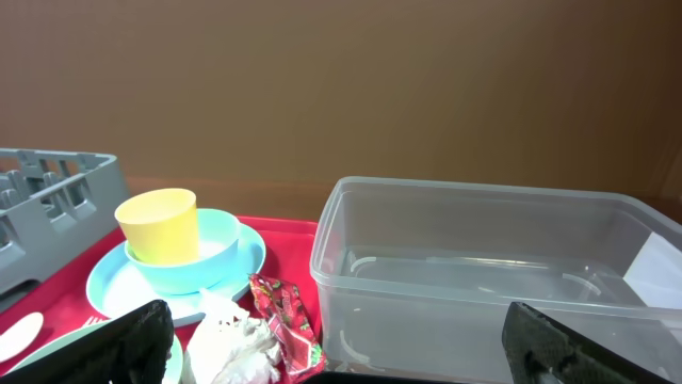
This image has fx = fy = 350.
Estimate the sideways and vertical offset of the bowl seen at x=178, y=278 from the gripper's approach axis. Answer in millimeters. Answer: Left 153 millimeters and down 141 millimeters.
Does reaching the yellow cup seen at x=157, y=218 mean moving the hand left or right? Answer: Left.
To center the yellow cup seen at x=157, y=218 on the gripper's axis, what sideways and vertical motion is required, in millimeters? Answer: Left 177 millimeters and down 92 millimeters.
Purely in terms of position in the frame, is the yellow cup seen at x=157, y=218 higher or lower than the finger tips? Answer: Higher.
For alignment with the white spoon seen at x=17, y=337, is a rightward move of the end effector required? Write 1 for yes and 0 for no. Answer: 0
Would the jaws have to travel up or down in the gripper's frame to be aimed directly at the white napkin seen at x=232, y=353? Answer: Down.
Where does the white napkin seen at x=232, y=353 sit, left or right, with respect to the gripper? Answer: Left.
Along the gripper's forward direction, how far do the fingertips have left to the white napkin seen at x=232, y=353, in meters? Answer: Roughly 0.119 meters.
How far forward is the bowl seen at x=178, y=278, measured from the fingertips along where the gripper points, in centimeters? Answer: Roughly 19.1 centimeters.
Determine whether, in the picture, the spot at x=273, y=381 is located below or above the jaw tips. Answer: Below.
